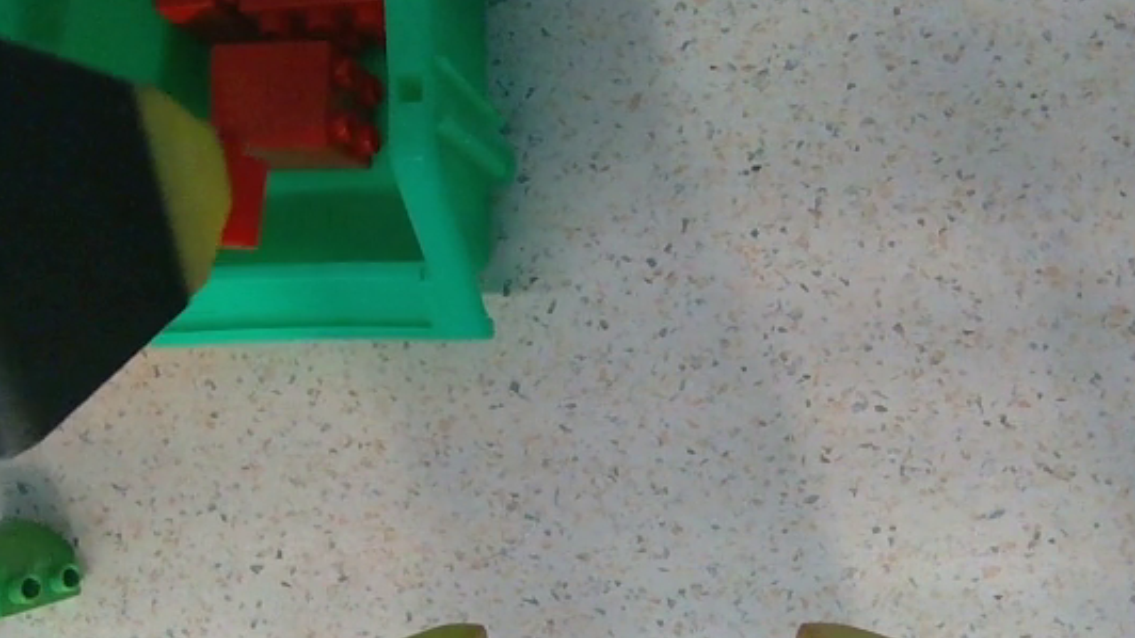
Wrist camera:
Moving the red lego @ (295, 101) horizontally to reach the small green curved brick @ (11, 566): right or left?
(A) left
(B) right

A

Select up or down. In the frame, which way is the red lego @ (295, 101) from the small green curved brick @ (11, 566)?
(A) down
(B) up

B

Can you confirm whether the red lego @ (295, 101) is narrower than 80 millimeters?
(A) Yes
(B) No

A

